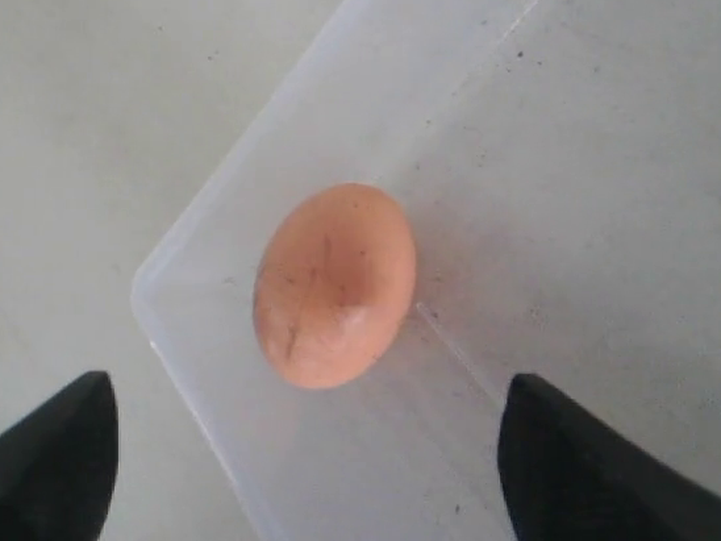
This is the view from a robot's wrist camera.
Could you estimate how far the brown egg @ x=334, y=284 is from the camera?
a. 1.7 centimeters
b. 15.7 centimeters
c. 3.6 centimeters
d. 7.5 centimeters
b
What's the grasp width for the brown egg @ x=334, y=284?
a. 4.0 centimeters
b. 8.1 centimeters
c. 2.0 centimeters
a
